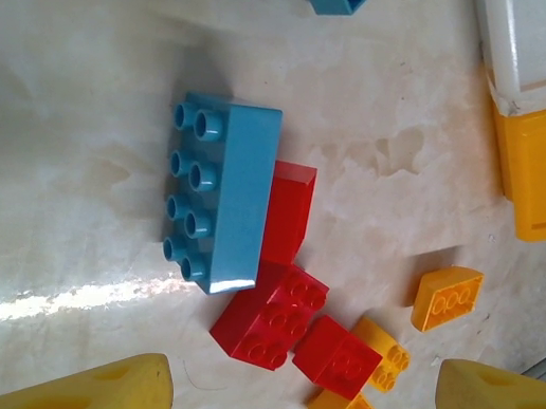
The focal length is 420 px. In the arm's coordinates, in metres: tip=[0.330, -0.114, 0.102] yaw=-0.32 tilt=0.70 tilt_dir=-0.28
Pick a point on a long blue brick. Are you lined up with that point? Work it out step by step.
Long blue brick: at (225, 206)
Where the gripper would land if lowered straight down: (180, 265)
Gap right in the image ≈ 0.014 m
Gap up in the image ≈ 0.021 m
Image right, in the arm's axes = (cos(yaw), sin(yaw)) = (cos(-0.32), sin(-0.32)) = (0.949, -0.315)
Image up, in the arm's axes = (-sin(yaw), cos(yaw)) = (0.315, 0.949)
Move = gap right * image right + gap up * image up = 0.014 * (0.949, -0.315) + 0.021 * (0.315, 0.949) = (0.020, 0.016) m
Goal = tip + move = (0.330, -0.114) + (0.020, 0.016) = (0.350, -0.098) m
Length of the move = sqrt(0.020^2 + 0.016^2) = 0.026 m
Lined up (within 0.02 m)? 0.026 >= 0.02, so no
